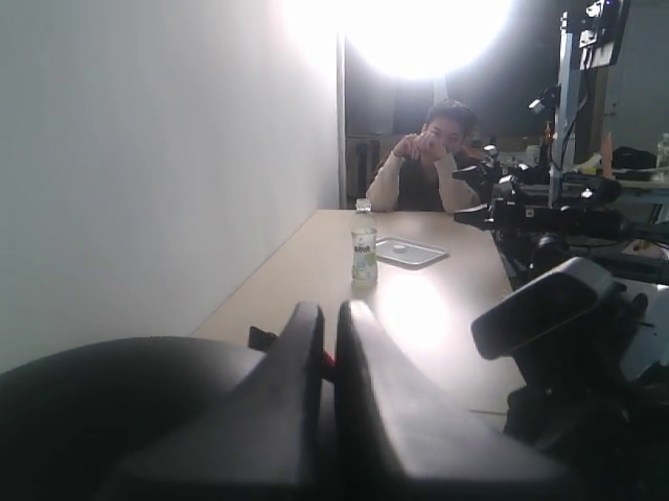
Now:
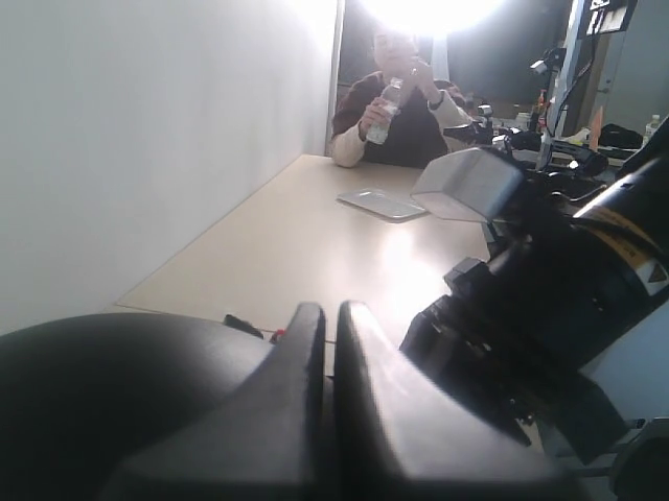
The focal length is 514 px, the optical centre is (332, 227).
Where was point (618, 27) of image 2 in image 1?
[607, 62]
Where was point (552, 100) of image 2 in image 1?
[555, 136]
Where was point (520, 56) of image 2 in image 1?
[521, 90]
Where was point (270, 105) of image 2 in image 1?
[282, 167]
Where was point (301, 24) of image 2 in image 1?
[305, 88]
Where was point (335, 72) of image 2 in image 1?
[341, 127]
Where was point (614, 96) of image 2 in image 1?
[621, 119]
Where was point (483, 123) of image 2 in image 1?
[490, 163]
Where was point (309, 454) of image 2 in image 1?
on the gripper
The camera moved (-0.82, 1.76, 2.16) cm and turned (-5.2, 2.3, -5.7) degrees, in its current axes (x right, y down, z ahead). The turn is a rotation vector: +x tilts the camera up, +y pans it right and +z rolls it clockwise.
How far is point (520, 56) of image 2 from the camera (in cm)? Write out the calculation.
Match in image 1: (521, 90)
Lens distortion: small
With the camera's turn undone = (521, 90) rotated by (5.2, -2.3, 5.7) degrees = (518, 60)
Disparity in y = 60 - 56 = 4 px, too small to triangulate
Estimated depth ~ 358.0 cm
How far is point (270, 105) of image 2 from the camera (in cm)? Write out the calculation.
Match in image 1: (282, 167)
Lens distortion: small
With the camera's turn undone = (282, 167) rotated by (5.2, -2.3, 5.7) degrees = (269, 113)
Disparity in y = 113 - 105 = 8 px, too small to triangulate
Estimated depth ~ 152.4 cm
